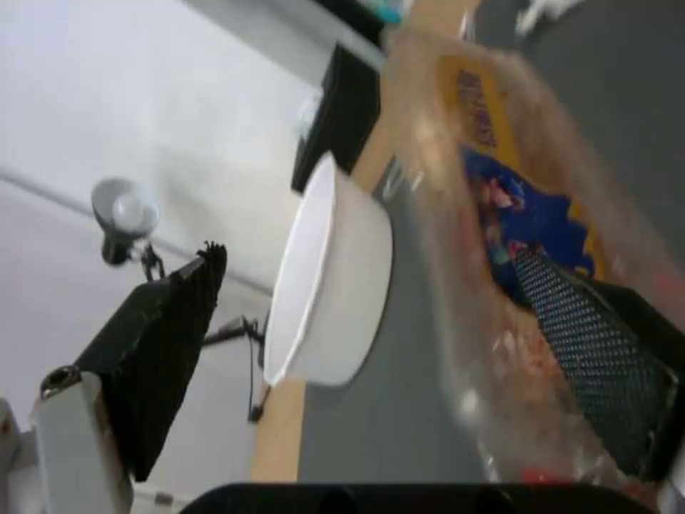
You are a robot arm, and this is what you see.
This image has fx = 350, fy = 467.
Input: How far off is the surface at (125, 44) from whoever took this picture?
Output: About 69.9 centimetres
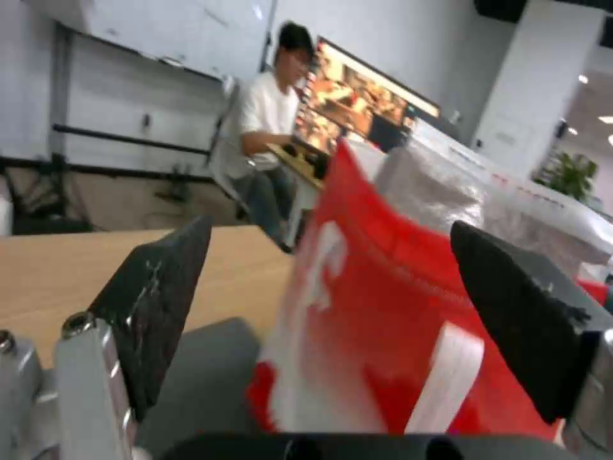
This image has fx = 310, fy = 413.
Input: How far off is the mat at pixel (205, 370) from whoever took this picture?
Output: About 42.1 centimetres
